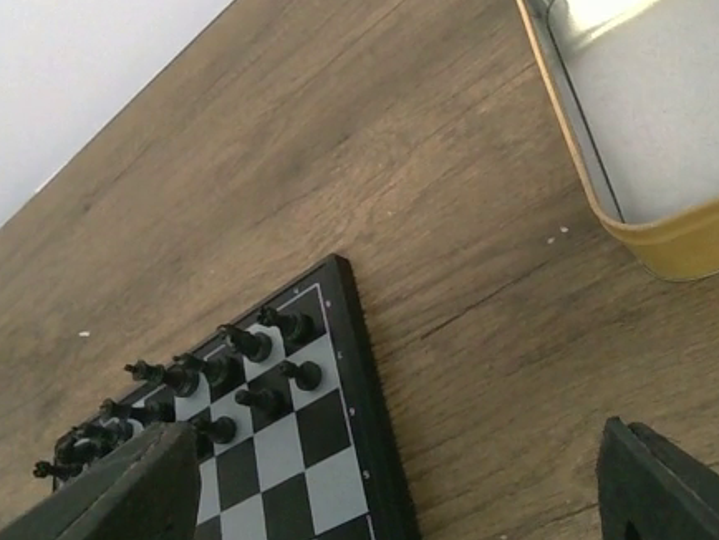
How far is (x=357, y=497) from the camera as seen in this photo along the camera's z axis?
0.309m

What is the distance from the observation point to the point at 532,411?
0.284m

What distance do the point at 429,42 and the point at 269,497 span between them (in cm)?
28.5

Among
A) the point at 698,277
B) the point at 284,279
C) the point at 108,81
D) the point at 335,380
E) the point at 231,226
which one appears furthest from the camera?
the point at 108,81

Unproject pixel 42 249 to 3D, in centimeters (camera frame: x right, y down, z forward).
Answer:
(-32.2, -2.2, 66.8)

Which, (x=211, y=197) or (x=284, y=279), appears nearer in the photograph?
(x=284, y=279)

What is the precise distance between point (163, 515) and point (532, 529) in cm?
21.9

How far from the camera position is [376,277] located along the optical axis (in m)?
0.367

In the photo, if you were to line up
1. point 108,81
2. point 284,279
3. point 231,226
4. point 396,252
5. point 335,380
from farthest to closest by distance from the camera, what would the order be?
point 108,81 > point 231,226 > point 284,279 > point 396,252 > point 335,380

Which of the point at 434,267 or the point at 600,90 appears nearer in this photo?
the point at 600,90

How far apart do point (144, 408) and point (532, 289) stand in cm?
25.5

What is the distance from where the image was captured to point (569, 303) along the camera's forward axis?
0.947 feet

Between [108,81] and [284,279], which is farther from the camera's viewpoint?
[108,81]

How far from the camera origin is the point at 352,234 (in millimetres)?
391

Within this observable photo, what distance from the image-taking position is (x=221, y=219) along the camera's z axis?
1.588 ft

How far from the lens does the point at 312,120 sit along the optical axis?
0.454 meters

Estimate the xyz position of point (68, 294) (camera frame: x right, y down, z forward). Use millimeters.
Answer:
(-264, 21, 598)

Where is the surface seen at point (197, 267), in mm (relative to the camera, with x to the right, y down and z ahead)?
(-118, -2, 482)

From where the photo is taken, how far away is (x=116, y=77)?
2.193 ft

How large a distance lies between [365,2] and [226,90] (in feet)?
0.492

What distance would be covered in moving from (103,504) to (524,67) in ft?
1.085

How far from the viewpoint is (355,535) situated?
0.303 m

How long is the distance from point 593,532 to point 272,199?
29.2 cm
